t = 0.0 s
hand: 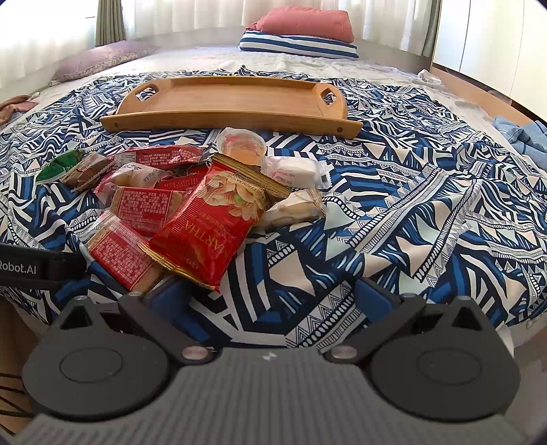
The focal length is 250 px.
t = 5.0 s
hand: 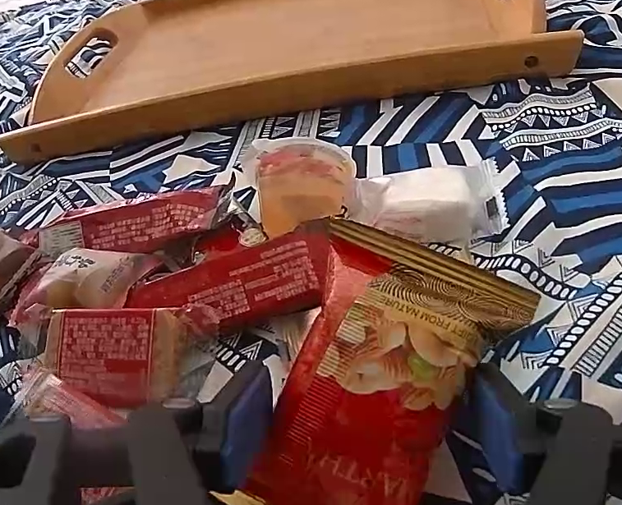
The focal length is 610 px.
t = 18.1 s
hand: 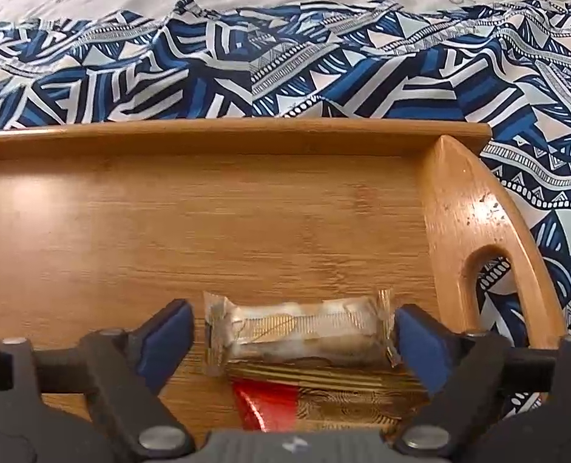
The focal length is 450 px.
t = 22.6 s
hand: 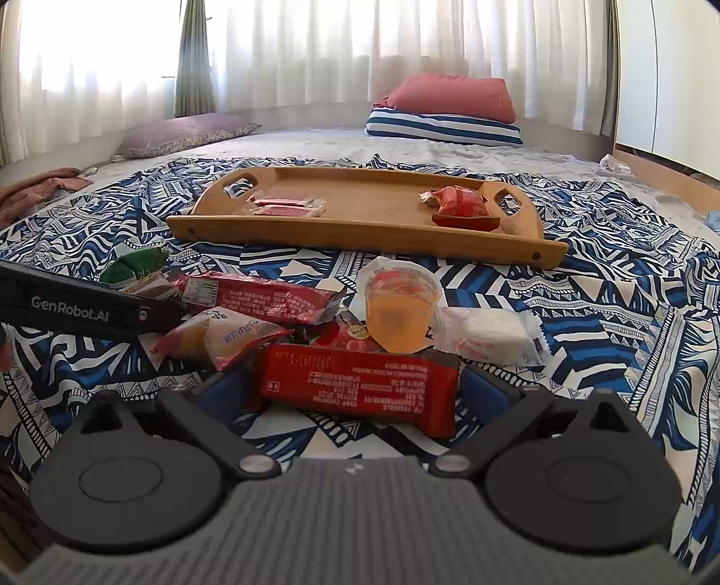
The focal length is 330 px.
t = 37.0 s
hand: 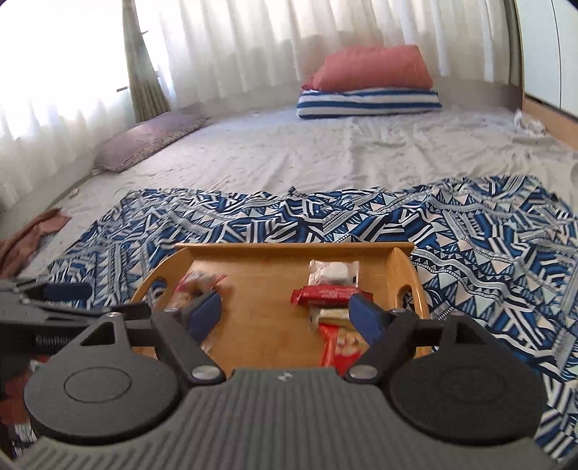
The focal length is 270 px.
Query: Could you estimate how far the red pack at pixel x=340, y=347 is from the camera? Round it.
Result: 22 cm
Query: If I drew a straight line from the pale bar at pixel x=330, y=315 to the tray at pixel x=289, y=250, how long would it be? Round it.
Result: 14 cm
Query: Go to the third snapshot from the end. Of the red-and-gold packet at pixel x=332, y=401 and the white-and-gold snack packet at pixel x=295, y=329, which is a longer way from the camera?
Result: The white-and-gold snack packet
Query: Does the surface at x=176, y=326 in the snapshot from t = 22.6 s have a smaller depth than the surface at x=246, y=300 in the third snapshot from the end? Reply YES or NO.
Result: YES
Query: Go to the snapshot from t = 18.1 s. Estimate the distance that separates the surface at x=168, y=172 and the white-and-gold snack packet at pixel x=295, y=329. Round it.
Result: 12 cm
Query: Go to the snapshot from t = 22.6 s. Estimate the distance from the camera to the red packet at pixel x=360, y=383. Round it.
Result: 13 cm
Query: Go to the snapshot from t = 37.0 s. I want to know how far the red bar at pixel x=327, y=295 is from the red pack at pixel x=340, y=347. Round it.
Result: 8 cm
